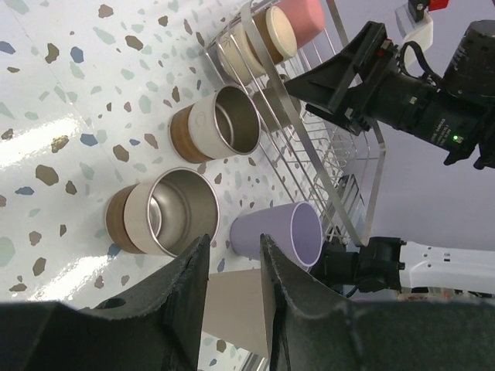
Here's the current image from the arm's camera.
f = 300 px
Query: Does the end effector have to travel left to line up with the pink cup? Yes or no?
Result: no
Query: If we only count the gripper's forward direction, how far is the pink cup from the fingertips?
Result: I'd say 35.5 centimetres.
